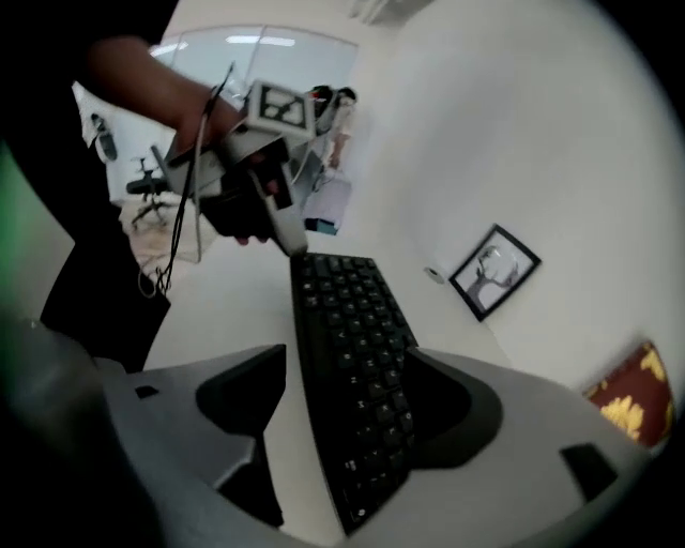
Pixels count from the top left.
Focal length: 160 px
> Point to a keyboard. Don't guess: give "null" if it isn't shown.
(348, 354)
